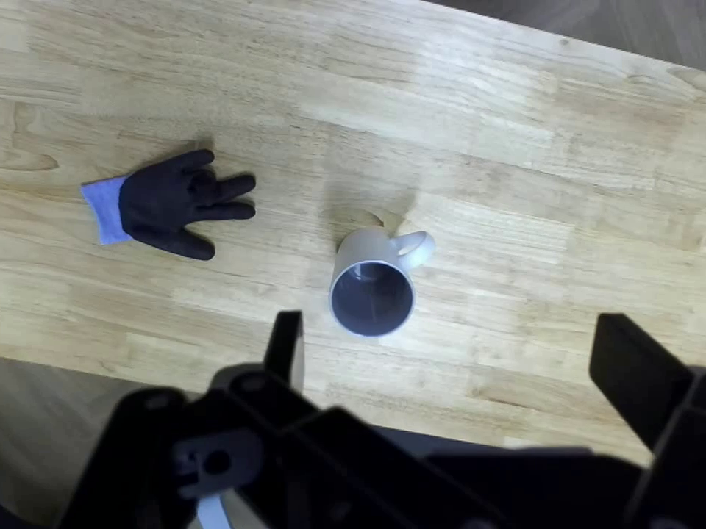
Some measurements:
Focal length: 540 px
How far does the camera sit from the cup at <371, 290> (centimeters)? No need to be exact. Reply in plain English.
62 centimeters or so.
Tell me the distance from the viewpoint to the surface at <136, 145>. I need it in centimeters. No need to be exact. Reply in plain English.
Around 59 centimeters.
ok so the surface at <685, 150> and the surface at <535, 424>, which one is further away from the camera in this shot
Reply in plain English.
It's the surface at <535, 424>.
For this image, determine the depth of the surface at <642, 206>. I need it in centimeters. No need to be exact. Reply in plain English.
About 62 centimeters from the camera.
Based on this photo, what's the distance between the surface at <535, 424> and the cup at <371, 290> (centimeters)? No need to be exact. Reply in plain English.
31 centimeters or so.
Depth estimate for the surface at <80, 339>, please. I need it in centimeters. No need to be exact. Reply in plain English.
I'd estimate 68 centimeters.
Camera-to-surface at <415, 349> range (centimeters)? No need to be exact. Reply in plain English.
The depth is 69 centimeters.
